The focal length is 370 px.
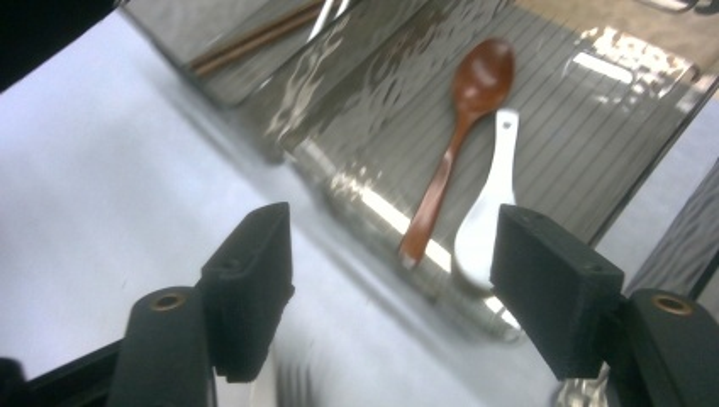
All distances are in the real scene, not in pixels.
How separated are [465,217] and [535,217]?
15.7 cm

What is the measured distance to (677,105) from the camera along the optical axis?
0.830ft

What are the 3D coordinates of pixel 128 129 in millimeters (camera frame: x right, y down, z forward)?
(-203, -65, 322)

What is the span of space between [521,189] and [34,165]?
0.404m

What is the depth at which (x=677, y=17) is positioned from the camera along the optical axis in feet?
0.854

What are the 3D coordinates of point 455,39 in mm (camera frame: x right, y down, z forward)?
(77, -131, 294)

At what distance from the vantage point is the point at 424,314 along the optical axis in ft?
0.751

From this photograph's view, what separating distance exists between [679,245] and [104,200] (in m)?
0.408

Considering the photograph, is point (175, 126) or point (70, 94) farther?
point (70, 94)

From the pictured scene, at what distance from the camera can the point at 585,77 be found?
27.3 centimetres

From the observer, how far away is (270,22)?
13.11 inches

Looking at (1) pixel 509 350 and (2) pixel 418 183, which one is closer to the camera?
(1) pixel 509 350

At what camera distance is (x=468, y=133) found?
0.883ft

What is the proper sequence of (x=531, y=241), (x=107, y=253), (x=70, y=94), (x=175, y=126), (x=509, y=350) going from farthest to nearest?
(x=70, y=94)
(x=175, y=126)
(x=107, y=253)
(x=509, y=350)
(x=531, y=241)

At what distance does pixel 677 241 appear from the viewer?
221 mm

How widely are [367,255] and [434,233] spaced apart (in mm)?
47

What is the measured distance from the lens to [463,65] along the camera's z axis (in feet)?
0.879

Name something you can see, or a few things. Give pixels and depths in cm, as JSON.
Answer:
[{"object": "brown spoon", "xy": [458, 143], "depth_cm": 25.6}, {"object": "white spoon", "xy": [487, 214], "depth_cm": 23.1}]
